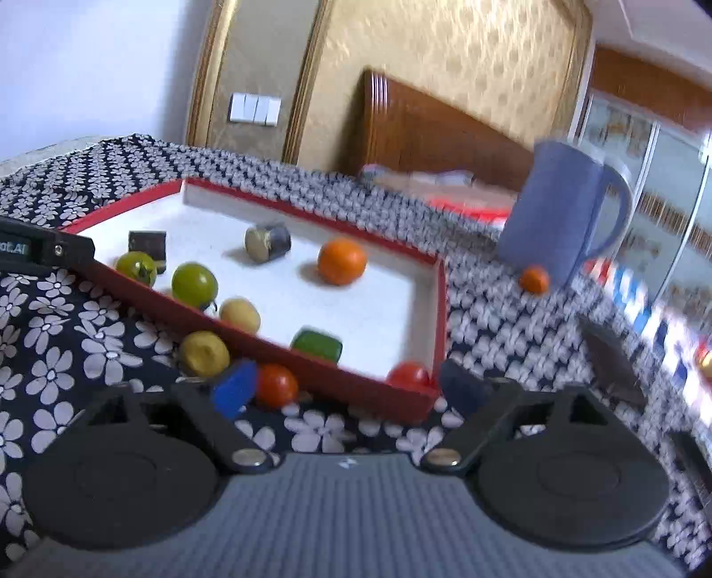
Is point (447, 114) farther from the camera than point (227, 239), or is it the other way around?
point (447, 114)
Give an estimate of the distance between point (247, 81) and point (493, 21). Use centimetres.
about 149.5 cm
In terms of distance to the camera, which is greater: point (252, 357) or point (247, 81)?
point (247, 81)
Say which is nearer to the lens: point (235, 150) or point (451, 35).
point (235, 150)
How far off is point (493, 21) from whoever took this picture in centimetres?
about 131.9 cm
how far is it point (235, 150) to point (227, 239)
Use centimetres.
about 85.0 cm
